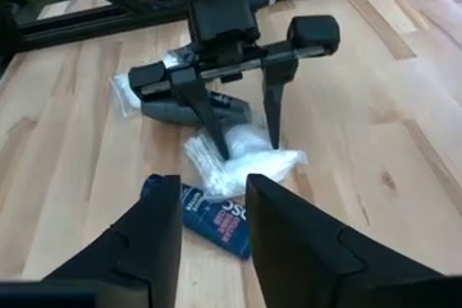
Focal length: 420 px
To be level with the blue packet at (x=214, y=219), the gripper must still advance 18.2 cm.
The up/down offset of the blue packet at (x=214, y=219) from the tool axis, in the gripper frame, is 12.6 cm down.
